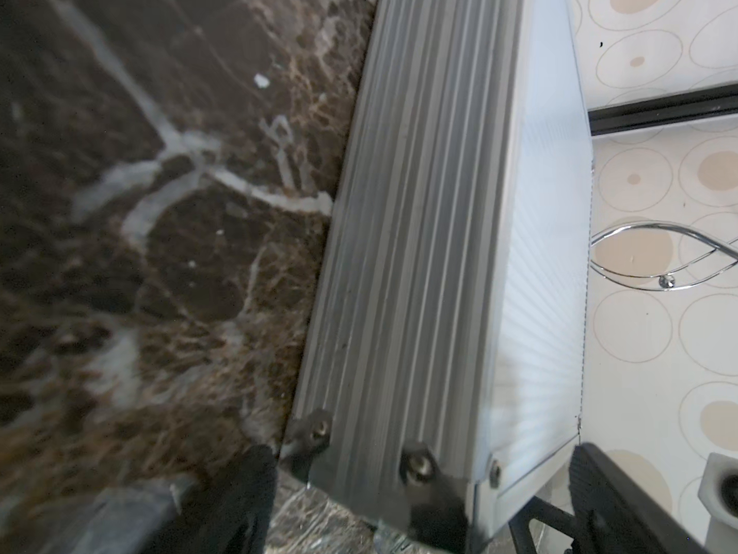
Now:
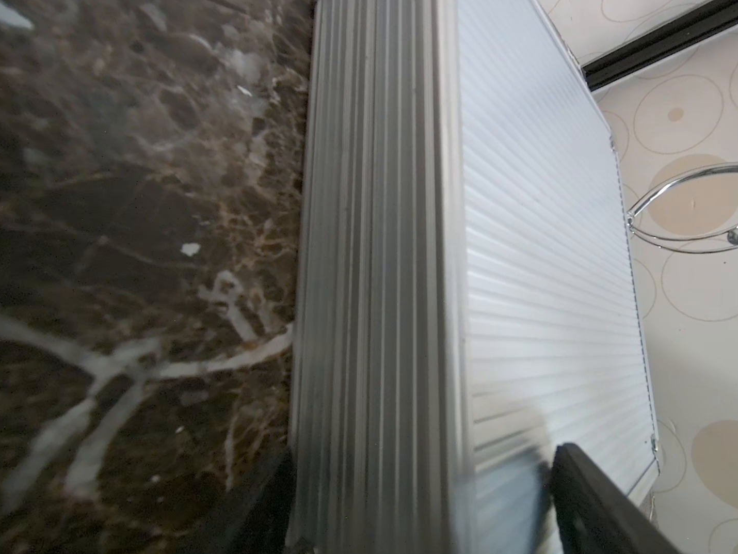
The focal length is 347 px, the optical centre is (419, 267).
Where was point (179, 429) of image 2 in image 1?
[220, 232]
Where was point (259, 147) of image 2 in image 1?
[329, 28]
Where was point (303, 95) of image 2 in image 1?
[371, 6]
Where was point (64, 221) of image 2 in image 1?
out of view
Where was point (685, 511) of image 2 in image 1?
hidden
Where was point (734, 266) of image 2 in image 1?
[653, 318]
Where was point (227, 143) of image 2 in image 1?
[307, 9]
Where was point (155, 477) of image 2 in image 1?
[191, 262]
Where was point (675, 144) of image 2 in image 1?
[628, 203]
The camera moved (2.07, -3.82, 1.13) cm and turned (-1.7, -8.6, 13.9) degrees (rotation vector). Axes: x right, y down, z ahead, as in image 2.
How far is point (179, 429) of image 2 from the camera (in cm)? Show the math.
In image 1: (220, 232)
Lens distortion: small, but non-square pixels can throw off triangulation
Estimated depth ~ 8.6 cm
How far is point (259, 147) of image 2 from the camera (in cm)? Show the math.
In image 1: (329, 28)
Lens distortion: small, but non-square pixels can throw off triangulation
Estimated depth ~ 11.3 cm
